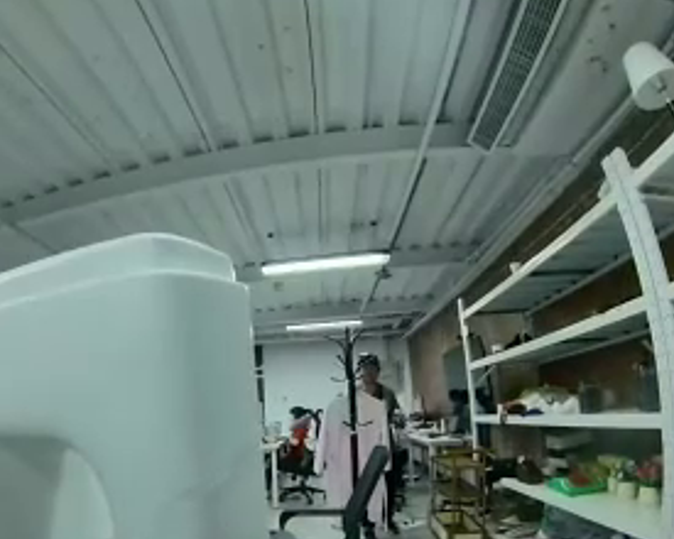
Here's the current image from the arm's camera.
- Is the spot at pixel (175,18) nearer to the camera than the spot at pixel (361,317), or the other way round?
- The spot at pixel (175,18)
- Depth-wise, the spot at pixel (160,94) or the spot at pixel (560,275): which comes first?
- The spot at pixel (160,94)
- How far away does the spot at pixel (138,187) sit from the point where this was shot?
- About 2.40 meters
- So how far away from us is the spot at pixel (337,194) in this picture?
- About 3.27 meters
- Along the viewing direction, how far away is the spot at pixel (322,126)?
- About 2.49 meters
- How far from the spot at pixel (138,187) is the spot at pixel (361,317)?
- About 3.37 meters
